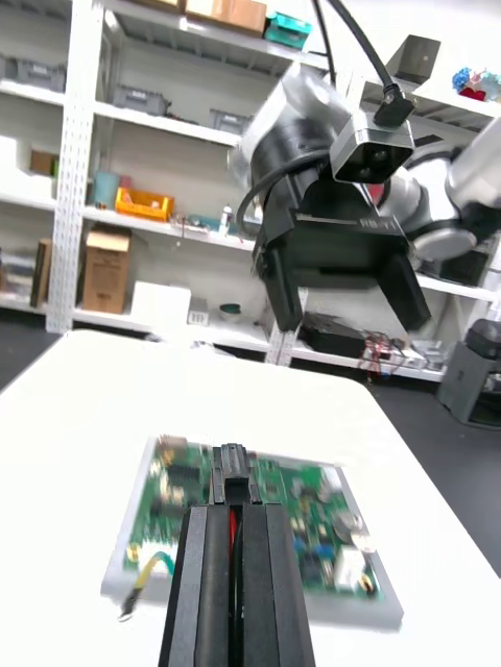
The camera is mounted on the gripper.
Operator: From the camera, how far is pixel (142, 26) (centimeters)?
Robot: 241.1 cm.
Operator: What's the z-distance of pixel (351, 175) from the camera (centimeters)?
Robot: 27.4 cm.
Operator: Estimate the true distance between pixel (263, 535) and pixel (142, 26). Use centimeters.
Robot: 304.2 cm.
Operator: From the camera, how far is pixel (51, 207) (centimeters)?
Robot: 240.9 cm.
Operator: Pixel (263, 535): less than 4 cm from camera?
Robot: No.
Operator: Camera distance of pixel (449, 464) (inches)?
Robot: 83.1 in.
